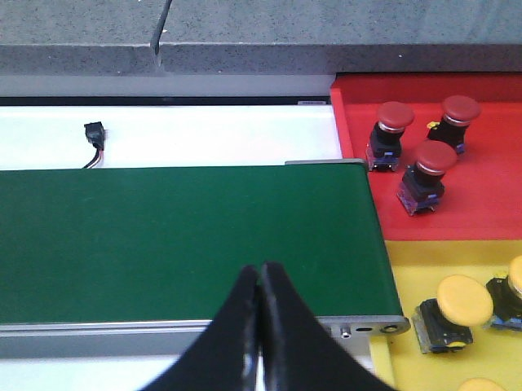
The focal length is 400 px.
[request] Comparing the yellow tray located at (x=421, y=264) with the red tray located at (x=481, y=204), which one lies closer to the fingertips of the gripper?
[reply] The yellow tray
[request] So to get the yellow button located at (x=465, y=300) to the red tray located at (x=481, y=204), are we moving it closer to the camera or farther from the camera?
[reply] Farther
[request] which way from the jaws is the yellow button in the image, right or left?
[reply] Right
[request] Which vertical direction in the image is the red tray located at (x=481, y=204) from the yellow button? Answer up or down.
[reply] Up
